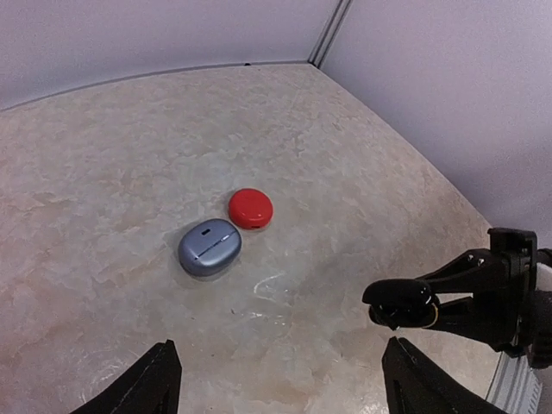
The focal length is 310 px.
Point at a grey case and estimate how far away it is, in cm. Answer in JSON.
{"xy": [208, 249], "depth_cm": 26.5}
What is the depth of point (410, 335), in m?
0.306
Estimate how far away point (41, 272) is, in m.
0.213
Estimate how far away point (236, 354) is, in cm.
23.7
